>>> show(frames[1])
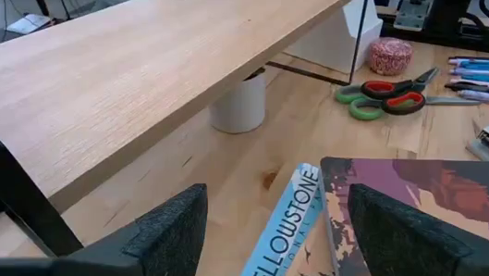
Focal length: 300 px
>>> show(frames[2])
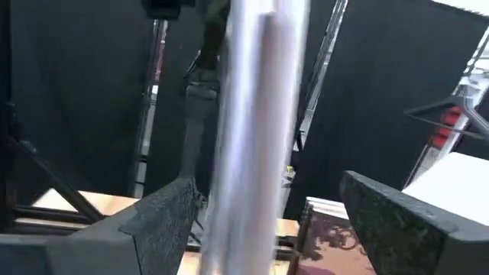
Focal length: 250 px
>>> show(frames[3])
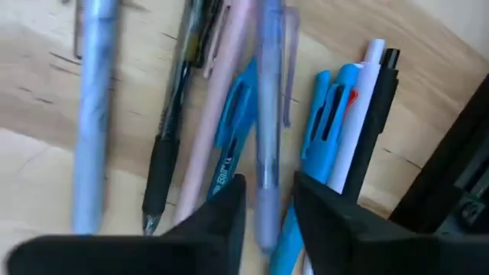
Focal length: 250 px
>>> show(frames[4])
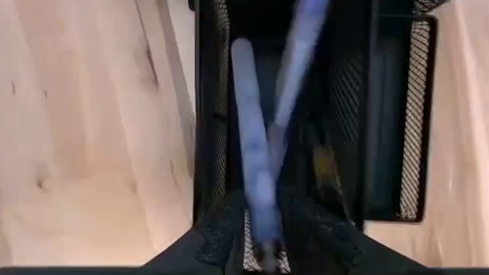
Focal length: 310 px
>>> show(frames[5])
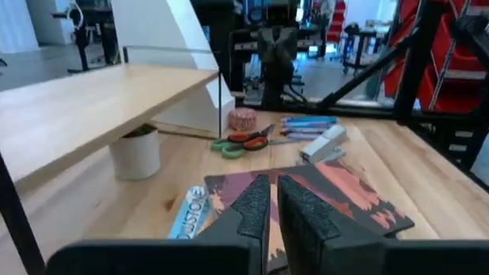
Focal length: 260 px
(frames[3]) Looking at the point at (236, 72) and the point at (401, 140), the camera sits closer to the point at (236, 72).
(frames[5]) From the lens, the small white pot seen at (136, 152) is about 0.407 metres away.
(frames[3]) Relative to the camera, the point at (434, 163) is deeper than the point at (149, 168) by 0.026 metres.
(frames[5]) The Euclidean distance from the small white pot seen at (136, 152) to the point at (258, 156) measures 0.219 metres.
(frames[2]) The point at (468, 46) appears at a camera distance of 1.403 metres.
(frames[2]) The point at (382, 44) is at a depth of 1.335 metres.
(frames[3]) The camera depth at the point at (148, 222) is 0.122 metres.
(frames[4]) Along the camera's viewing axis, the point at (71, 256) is 0.190 metres out.
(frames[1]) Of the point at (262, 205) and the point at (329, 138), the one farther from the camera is the point at (329, 138).
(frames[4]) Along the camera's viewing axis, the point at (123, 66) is 0.189 metres out.
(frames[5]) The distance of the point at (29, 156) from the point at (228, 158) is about 0.329 metres.
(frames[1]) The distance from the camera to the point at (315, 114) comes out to 0.405 metres.
